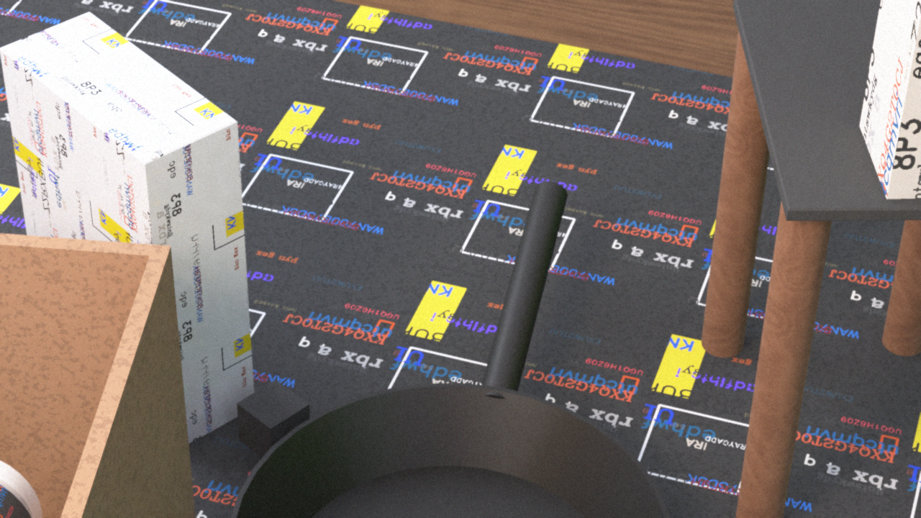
Q: Tell me the distance from the viewpoint to the block at (270, 416). Roughly is fine.
A: 121 cm
Q: Is it more than 68 cm from the camera to pixel (460, 106)? Return a boolean.
A: True
Q: Compare the depth of pixel (797, 436) and pixel (814, 300); which is closer to the camera?
A: Pixel (814, 300)
Q: The box at (139, 185) is how far from the camera? Roughly is fine.
A: 111 cm
Q: Compute the depth of pixel (775, 353) in camera coordinates. Roughly is fine.
A: 109 cm
